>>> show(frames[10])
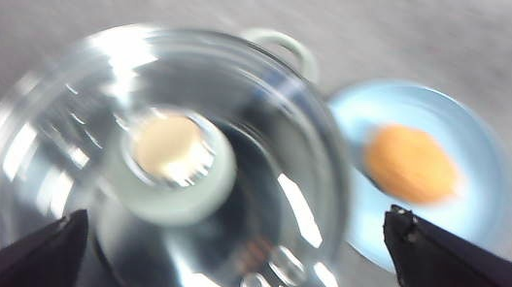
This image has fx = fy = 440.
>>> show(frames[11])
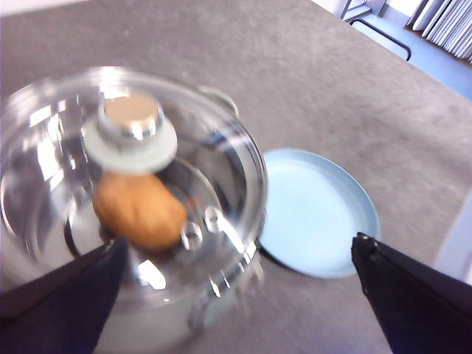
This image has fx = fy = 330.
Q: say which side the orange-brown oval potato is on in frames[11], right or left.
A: Left.
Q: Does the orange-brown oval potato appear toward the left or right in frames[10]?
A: Right.
